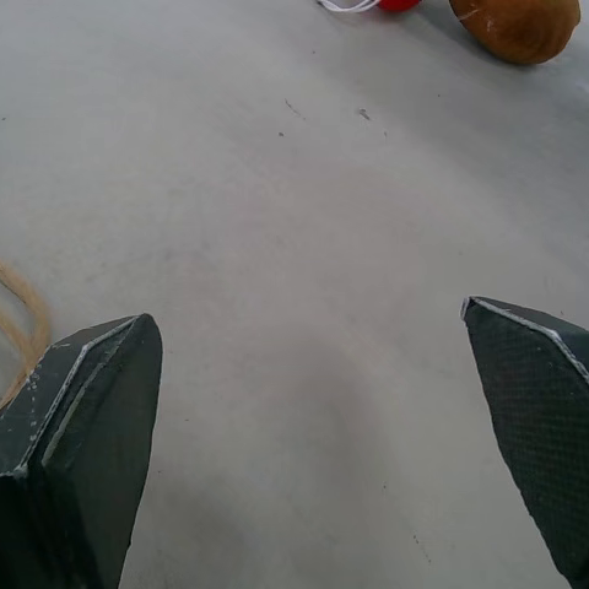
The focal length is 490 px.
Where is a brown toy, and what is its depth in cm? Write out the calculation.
Location: (515, 26)
Edge pixels: (468, 33), (572, 33)
Apparent span = 572 - 468 = 104 px
Actual span ~ 5.9 cm
Distance = focal length * actual span / apparent span = 490 * 5.9 / 104 = 27.8 cm
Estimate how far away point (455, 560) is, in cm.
10.9
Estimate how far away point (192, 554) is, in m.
0.10
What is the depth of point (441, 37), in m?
0.30
